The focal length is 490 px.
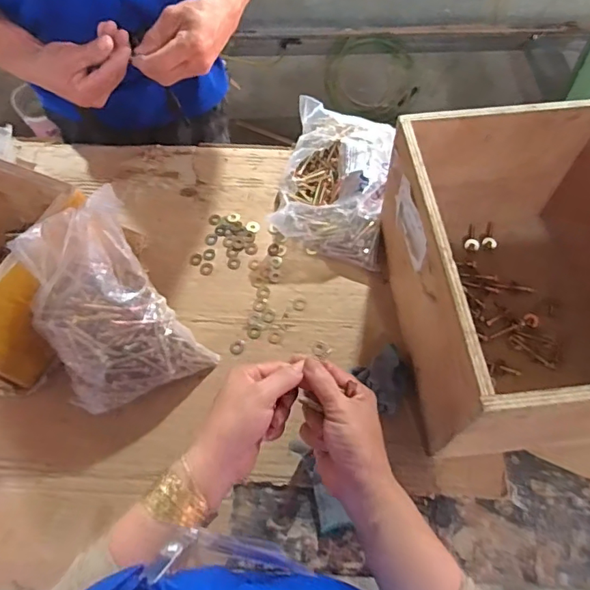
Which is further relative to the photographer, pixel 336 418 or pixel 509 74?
pixel 509 74

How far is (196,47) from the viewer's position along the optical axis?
53.4 cm

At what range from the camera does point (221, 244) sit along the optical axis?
0.761 meters

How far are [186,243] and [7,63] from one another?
0.336 meters

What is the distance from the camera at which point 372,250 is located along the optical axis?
721mm

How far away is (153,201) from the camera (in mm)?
811

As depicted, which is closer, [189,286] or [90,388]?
[90,388]

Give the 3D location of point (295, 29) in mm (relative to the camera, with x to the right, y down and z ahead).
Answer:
(-2, -875, 1484)

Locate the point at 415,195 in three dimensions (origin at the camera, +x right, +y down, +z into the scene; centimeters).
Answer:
(12.9, -10.9, 51.2)

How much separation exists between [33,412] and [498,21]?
156.7cm

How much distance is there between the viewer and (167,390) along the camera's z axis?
0.683 metres

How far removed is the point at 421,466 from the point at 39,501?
1.461ft

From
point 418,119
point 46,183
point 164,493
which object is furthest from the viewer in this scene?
point 46,183

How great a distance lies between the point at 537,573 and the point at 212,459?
396 millimetres

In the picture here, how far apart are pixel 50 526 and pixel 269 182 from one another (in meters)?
0.533

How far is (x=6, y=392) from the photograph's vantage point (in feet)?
2.204

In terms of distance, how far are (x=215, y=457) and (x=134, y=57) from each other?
1.452ft

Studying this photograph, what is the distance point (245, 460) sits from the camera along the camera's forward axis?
446mm

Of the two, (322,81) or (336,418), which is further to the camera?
(322,81)

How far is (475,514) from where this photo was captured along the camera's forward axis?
1.985 feet

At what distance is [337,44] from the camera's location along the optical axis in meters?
1.890

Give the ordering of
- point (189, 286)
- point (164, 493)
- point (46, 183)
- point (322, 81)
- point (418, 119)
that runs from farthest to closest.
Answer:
point (322, 81) > point (189, 286) > point (46, 183) > point (418, 119) > point (164, 493)

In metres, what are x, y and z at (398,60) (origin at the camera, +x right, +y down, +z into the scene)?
(0.433, -0.992, 1.911)
